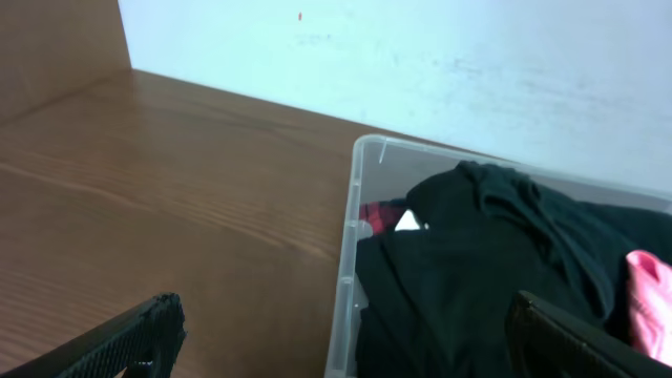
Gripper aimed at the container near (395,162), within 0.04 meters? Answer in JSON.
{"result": false}

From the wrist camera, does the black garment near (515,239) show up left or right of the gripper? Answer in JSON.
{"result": "right"}

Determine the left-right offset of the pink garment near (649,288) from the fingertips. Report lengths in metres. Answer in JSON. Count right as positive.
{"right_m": 0.201}

